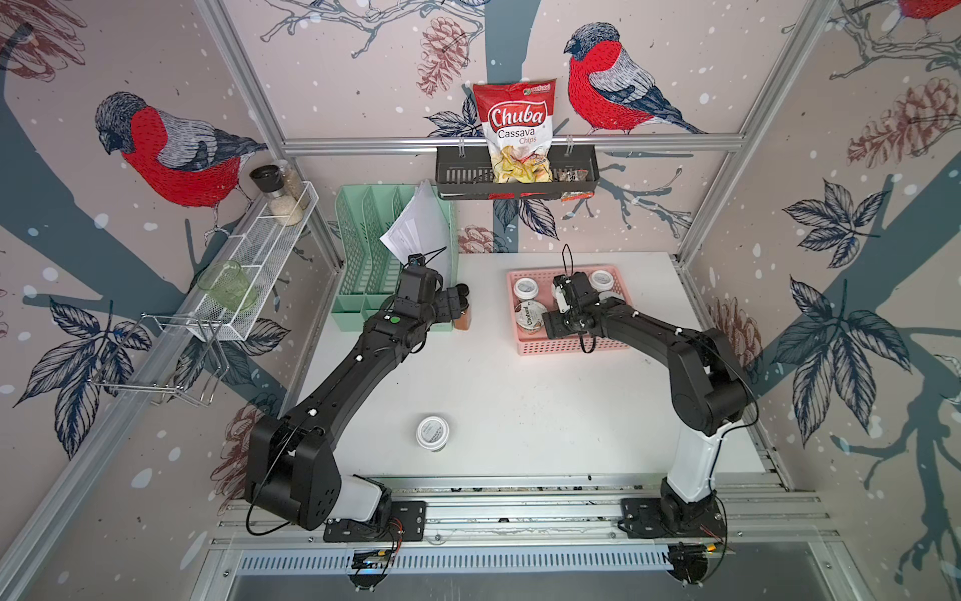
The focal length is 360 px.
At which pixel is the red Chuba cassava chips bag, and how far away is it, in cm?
(518, 155), 87.0 cm
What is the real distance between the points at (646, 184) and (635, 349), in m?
0.657
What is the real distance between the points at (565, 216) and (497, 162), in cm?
37.5
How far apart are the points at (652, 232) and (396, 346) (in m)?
0.995
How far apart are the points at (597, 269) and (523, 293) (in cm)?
24.4
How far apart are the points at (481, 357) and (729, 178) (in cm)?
84.4
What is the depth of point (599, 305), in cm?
73.5
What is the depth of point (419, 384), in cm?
94.4
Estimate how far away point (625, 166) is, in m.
1.050
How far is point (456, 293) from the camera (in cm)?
78.1
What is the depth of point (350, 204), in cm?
110.2
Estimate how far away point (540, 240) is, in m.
1.239
